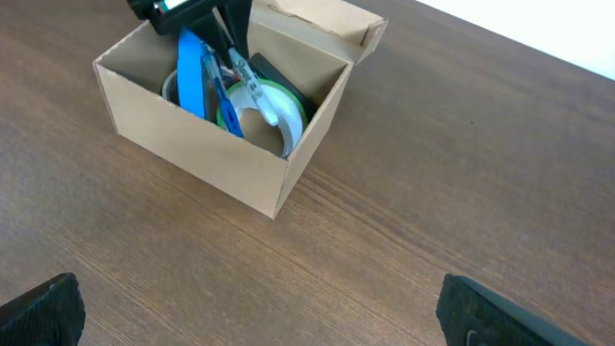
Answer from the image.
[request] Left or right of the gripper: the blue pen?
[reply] left
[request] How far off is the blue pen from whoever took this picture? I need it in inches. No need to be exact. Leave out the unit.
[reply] 14
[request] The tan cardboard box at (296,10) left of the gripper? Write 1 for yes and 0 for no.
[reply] 0
